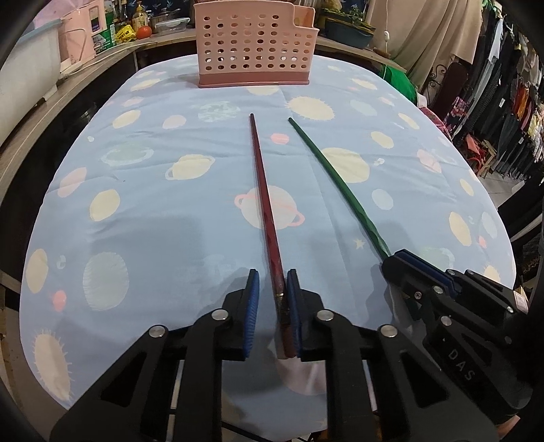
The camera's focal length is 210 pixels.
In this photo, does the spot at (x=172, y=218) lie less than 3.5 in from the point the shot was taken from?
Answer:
Nope.
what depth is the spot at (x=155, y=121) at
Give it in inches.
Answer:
Its depth is about 8.2 in.
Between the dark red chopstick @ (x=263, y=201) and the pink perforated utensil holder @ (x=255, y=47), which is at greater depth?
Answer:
The pink perforated utensil holder is deeper.
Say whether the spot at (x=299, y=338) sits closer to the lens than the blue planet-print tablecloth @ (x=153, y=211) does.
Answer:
Yep.
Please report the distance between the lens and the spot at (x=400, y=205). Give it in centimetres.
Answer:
The camera is 17.5 cm from the spot at (x=400, y=205).
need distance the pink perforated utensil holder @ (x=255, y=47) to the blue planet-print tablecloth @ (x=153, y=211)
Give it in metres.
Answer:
Roughly 0.265 m.
